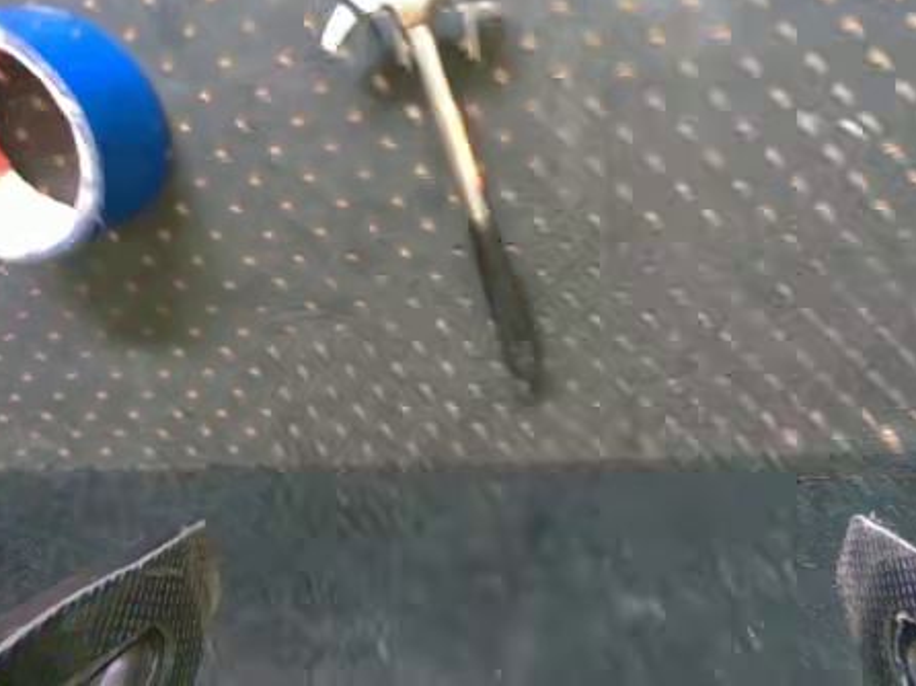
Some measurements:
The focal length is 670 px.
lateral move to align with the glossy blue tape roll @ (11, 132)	left 24.6 cm
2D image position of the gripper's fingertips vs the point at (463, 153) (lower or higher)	lower
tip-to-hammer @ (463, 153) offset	left 3.2 cm / up 0.3 cm / forward 20.9 cm
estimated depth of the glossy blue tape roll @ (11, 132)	31.0 cm
